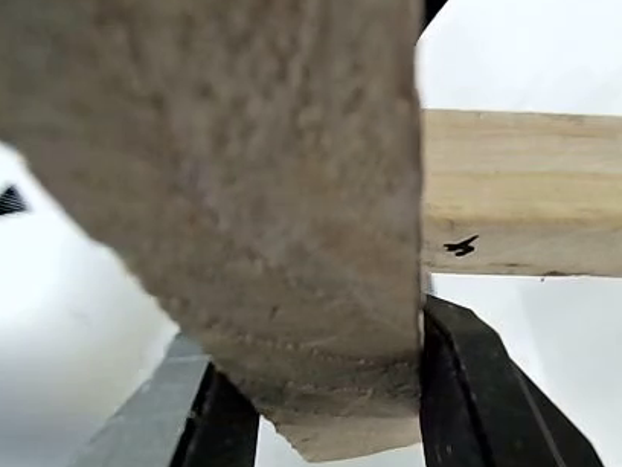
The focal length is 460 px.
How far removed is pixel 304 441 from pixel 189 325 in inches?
1.82

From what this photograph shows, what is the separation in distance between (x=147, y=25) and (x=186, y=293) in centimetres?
3.0

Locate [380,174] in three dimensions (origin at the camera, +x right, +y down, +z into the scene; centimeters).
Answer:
(0.8, -0.6, 5.1)

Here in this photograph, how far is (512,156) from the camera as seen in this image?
0.09 metres

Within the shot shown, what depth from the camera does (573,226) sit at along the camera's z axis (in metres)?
0.08

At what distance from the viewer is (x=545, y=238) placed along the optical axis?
0.270 feet

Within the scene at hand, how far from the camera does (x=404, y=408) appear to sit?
0.08 meters

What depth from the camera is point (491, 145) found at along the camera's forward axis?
0.10 meters

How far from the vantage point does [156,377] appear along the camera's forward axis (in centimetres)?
6.6

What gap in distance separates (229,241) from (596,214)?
66 mm

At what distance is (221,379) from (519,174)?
0.07 m

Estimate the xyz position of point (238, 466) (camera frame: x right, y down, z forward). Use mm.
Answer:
(-12, 37, 71)

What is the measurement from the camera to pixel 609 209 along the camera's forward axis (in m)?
0.08

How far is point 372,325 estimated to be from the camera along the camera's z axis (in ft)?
0.20

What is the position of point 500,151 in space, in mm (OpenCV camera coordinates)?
(39, -16, 95)

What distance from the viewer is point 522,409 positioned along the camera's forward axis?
0.06 meters

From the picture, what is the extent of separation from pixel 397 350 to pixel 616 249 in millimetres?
49
